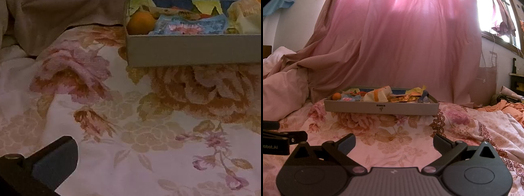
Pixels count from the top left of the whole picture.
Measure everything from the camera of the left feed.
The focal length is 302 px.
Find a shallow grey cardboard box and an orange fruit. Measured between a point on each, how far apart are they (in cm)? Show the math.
Shallow grey cardboard box: at (252, 51), depth ≈ 32.7 cm
Orange fruit: at (142, 23), depth ≈ 35.0 cm
Offset across the image ≈ 12.8 cm
Depth offset = 35.0 − 32.7 = 2.3 cm
Distance = √(offset across the image² + depth offset²) = √(12.8² + 2.3²) = 13.0 cm
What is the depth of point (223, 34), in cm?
31.5
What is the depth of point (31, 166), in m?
0.092
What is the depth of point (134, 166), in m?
0.261
